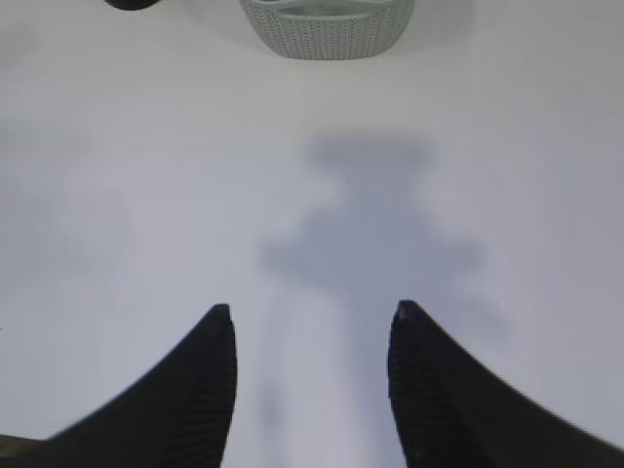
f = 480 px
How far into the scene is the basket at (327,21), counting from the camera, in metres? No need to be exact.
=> 0.38 metres
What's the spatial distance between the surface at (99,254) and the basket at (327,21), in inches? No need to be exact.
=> 11 inches
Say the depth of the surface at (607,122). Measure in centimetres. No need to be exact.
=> 41 centimetres
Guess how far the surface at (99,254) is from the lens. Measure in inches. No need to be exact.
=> 16 inches
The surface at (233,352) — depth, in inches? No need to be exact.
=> 4 inches
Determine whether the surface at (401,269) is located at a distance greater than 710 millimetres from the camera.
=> No
